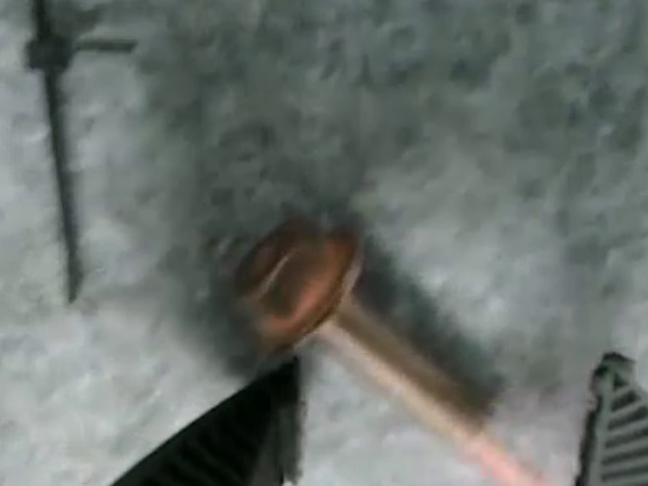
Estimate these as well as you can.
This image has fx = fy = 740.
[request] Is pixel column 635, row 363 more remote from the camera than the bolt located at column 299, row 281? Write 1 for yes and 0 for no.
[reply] 1
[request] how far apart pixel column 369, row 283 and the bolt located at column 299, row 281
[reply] Approx. 1.7 cm.
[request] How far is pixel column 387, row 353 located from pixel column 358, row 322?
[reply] Approx. 0.8 cm.
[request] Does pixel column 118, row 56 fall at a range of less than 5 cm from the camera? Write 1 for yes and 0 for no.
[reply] 0
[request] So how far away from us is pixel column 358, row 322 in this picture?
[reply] Approx. 12.7 cm.
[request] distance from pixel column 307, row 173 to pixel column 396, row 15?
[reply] Approx. 2.8 cm.
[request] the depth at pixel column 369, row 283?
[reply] Approx. 13.0 cm.
